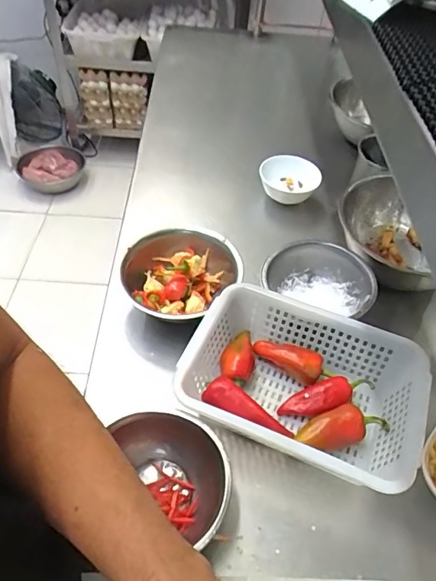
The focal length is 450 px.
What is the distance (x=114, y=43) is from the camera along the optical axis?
6.472 feet

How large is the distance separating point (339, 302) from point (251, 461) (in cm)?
27.3

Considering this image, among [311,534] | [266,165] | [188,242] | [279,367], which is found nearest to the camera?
[311,534]

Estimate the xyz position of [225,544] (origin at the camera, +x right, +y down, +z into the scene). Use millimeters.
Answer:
(8, 263, 465)

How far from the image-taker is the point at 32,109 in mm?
2211

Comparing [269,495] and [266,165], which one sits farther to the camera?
[266,165]

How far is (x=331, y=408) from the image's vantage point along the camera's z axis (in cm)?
54.0

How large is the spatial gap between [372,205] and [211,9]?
160.7 centimetres

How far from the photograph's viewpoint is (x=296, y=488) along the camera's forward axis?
20.40 inches

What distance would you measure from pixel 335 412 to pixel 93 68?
6.236ft

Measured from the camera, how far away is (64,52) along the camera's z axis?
1.95 metres

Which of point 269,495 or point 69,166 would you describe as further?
point 69,166

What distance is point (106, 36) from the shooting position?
1996 mm

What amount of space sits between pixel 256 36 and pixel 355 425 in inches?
47.51

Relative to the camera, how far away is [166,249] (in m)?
0.69

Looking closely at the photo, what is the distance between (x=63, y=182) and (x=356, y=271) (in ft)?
5.73

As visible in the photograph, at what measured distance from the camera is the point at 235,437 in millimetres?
542

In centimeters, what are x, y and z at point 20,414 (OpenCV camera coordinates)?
(-14.6, 9.2, 33.5)

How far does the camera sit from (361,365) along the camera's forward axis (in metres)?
0.59

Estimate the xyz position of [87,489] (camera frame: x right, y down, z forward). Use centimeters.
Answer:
(-9.6, 14.7, 33.3)

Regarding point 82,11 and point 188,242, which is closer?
point 188,242

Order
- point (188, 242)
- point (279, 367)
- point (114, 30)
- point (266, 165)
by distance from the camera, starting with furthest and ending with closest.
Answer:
1. point (114, 30)
2. point (266, 165)
3. point (188, 242)
4. point (279, 367)

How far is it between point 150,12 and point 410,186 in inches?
81.50
